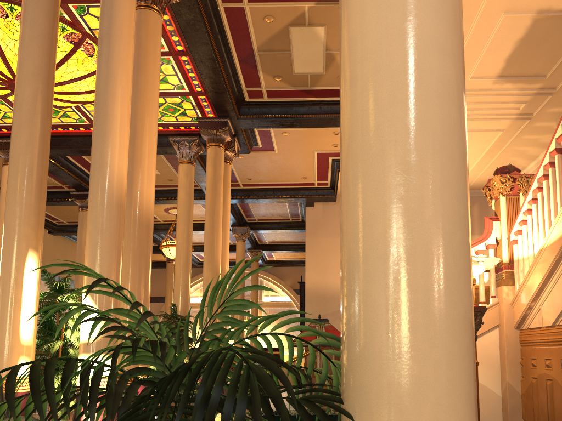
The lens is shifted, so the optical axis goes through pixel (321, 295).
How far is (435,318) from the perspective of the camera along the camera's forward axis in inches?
44.2

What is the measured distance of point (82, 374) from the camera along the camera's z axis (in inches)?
45.3

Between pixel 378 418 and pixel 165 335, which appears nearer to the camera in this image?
pixel 378 418

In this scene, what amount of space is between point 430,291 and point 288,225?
699 inches

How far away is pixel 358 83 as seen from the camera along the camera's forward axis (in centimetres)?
125

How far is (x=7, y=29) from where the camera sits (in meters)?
6.99

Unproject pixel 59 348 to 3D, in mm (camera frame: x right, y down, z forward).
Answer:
(-2881, 597, 5323)

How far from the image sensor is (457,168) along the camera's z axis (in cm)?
121

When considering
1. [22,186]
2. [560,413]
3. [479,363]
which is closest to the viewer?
[560,413]

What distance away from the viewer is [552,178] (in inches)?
178

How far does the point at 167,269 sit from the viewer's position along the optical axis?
22.1 meters

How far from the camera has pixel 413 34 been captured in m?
1.20

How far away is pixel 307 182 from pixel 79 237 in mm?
6809

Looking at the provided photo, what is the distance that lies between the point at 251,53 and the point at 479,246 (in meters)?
5.35

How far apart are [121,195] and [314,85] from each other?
220 inches

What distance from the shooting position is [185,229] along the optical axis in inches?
410

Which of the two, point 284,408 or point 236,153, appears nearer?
point 284,408

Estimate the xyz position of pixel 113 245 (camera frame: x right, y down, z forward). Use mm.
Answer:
(-2026, -495, 4707)

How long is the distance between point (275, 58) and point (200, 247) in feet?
49.2

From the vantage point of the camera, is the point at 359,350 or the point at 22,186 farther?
the point at 22,186

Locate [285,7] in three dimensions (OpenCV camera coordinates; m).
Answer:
(-0.55, -4.27, 7.08)

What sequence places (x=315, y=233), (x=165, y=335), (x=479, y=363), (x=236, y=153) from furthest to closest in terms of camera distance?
(x=315, y=233), (x=236, y=153), (x=479, y=363), (x=165, y=335)

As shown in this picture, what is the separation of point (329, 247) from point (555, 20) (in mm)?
9142
